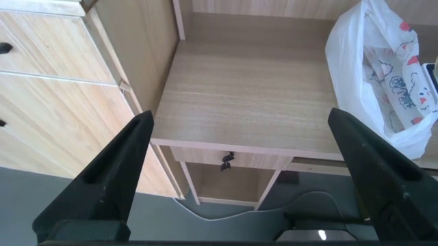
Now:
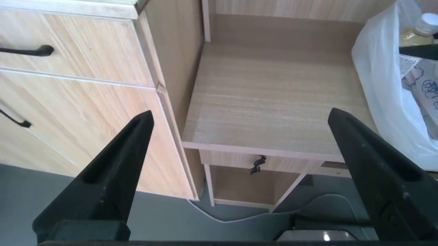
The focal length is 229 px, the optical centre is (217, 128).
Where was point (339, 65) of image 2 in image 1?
[312, 62]
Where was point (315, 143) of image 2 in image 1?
[282, 138]
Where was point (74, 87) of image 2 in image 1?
[40, 85]
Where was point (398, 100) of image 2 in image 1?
[357, 95]
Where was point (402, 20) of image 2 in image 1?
[371, 17]
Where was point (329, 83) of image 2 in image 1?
[300, 80]
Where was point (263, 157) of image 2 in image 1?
[231, 153]
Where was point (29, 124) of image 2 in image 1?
[4, 123]
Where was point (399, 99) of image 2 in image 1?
[358, 92]
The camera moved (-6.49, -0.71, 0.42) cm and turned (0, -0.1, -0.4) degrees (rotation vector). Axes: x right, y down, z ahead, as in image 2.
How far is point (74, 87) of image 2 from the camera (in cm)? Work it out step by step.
Match in image 1: (40, 85)
Lens distortion: small
With the camera's turn undone = (40, 85) rotated by (0, 0.1, 0.4) degrees = (41, 84)
Parallax in x = 41 - 74 = -33 px
Pixels from centre = 41 - 217 = -176 px
Depth = (focal length * move right - pixels from centre * move ahead) / parallax = (229 * (-6.49) - (-176) * 0.42) / (-33) = (-1486.21 - (-73.92)) / (-33) = -1412.29 / (-33) = 42.8 cm
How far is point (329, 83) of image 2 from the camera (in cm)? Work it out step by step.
Match in image 1: (300, 80)
Lens distortion: small
With the camera's turn undone = (300, 80) rotated by (0, 0.1, 0.4) degrees = (301, 81)
Parallax in x = 301 - 329 = -28 px
Pixels from centre = 301 - 217 = 84 px
Depth = (focal length * move right - pixels from centre * move ahead) / parallax = (229 * (-6.49) - 84 * 0.42) / (-28) = (-1486.21 - 35.28) / (-28) = -1521.49 / (-28) = 54.3 cm
